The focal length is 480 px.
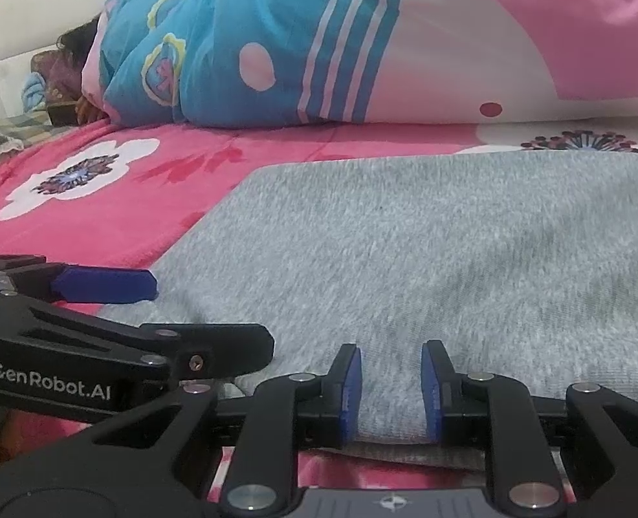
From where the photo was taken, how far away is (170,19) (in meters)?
0.684

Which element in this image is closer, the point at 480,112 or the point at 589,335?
the point at 589,335

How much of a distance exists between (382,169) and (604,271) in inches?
6.84

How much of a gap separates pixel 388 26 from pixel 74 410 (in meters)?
0.419

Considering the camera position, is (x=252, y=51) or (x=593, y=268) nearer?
(x=593, y=268)

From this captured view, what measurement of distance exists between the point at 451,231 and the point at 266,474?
0.642ft

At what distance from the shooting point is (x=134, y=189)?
1.617 feet

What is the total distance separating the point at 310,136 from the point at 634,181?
370 mm

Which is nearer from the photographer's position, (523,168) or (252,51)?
(523,168)

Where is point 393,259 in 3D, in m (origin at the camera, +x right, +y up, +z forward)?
(0.036, 0.000, 0.230)

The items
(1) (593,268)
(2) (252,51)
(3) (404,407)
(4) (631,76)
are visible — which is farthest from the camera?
(2) (252,51)

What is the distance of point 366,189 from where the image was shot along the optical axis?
30.7cm

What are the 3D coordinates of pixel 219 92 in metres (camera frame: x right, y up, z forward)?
(-0.133, 0.211, 0.589)

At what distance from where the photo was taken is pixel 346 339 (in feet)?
0.613

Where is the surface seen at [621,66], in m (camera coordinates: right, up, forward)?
(0.266, 0.174, 0.346)

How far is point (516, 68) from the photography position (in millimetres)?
388

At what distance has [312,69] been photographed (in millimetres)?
480

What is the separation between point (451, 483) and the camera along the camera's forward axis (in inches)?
4.72

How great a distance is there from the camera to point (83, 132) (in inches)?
33.33

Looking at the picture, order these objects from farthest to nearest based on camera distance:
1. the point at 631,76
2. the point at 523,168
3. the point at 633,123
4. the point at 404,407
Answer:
the point at 633,123 → the point at 631,76 → the point at 523,168 → the point at 404,407

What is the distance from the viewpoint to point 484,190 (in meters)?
0.267

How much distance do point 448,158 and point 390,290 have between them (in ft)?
0.451

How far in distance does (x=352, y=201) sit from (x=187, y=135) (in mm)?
432
